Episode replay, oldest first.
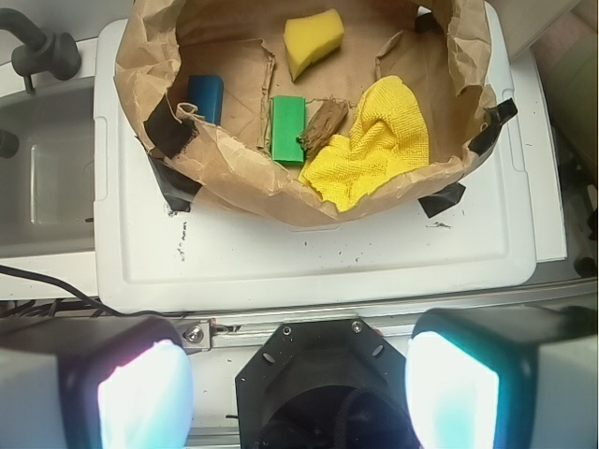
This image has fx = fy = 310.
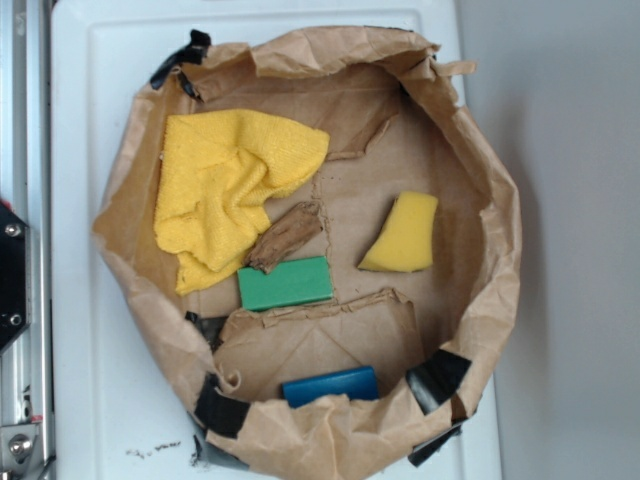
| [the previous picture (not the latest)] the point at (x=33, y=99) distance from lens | 32 centimetres. |
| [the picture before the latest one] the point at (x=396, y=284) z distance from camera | 28 centimetres. |
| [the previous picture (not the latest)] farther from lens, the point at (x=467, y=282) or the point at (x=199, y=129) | The point at (x=467, y=282). |
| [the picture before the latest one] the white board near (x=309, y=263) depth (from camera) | 28 centimetres. |
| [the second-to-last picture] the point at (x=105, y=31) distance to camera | 30 centimetres. |
